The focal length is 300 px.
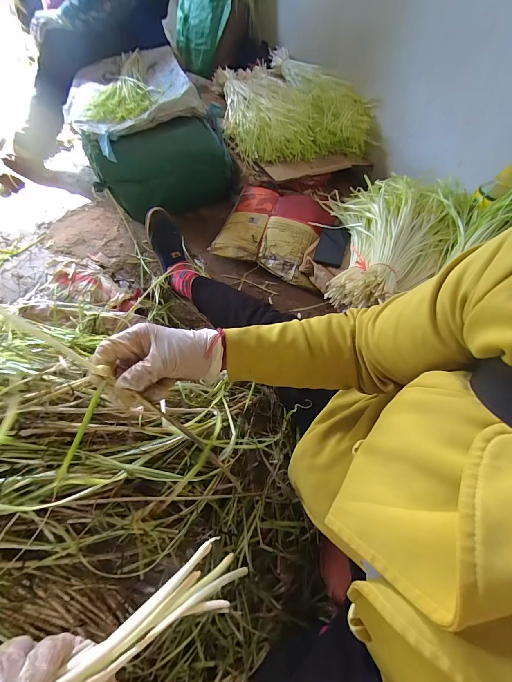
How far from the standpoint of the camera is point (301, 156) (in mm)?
1027

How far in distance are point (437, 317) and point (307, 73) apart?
1.326 metres

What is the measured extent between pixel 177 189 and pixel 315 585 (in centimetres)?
107.6

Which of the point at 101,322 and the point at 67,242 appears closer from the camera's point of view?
the point at 101,322

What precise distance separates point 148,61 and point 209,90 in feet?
0.844

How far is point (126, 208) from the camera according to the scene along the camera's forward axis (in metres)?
0.941

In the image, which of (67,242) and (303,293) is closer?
(303,293)

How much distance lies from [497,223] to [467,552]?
0.776m

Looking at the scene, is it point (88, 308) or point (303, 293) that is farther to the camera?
point (303, 293)

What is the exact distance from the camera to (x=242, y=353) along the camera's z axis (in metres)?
0.346

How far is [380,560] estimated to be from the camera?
19.8 cm

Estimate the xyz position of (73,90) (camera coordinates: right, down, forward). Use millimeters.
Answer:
(-564, -774, 927)

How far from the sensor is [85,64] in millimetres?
1011

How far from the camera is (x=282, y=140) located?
1.003m

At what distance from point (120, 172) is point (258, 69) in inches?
34.05

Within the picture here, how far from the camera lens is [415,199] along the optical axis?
786 millimetres

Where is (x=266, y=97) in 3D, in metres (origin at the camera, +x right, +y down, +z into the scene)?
(0.039, -0.880, 1.084)

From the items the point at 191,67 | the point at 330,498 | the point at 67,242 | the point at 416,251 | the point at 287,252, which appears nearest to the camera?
the point at 330,498

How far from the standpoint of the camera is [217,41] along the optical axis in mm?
1267

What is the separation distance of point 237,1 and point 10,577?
185.3 cm

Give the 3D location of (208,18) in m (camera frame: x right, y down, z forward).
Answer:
(-0.191, -1.299, 1.205)

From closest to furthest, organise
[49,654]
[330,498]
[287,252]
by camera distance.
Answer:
[49,654]
[330,498]
[287,252]

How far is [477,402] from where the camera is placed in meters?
0.204
